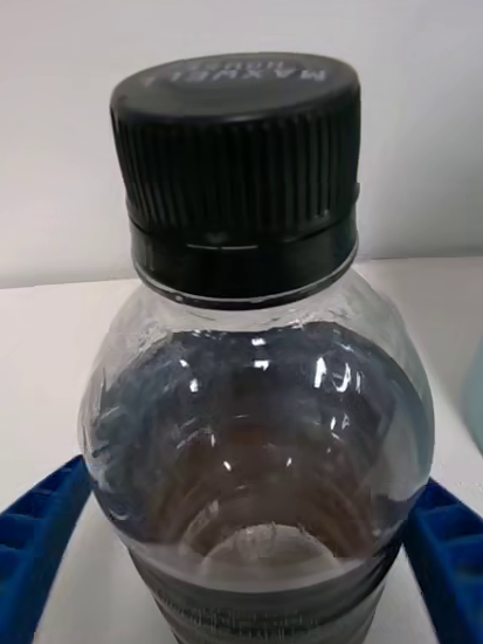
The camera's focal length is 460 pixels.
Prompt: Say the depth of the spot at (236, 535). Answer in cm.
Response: It's 8.1 cm away.

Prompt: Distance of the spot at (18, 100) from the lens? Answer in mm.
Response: About 281 mm.

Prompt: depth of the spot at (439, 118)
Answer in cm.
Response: Its depth is about 27.8 cm.

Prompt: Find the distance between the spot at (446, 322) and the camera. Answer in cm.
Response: Estimated at 28.2 cm.

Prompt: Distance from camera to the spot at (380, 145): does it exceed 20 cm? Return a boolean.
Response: True

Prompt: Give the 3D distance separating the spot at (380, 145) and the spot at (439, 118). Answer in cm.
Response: About 3.6 cm, straight-line.

